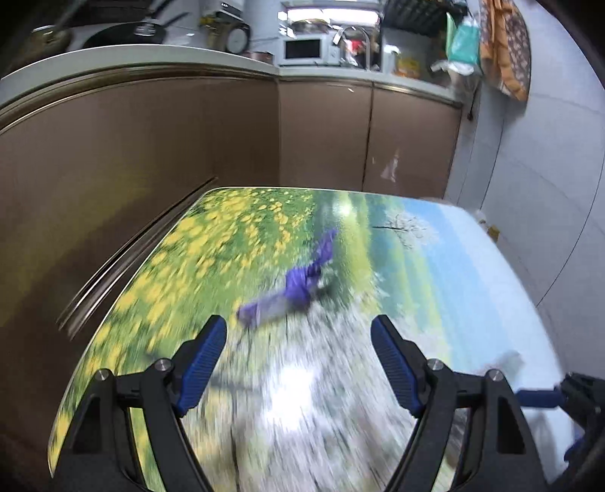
Question: Is pixel (104, 277) more in the foreground than pixel (486, 148)? True or false?
Answer: true

Question: How much distance separates the camera from pixel (335, 231) in cm? Round it.
Answer: roughly 34 centimeters

Question: What's the z-distance of pixel (467, 370) from the camera in cm? Round it.
Answer: roughly 16 centimeters

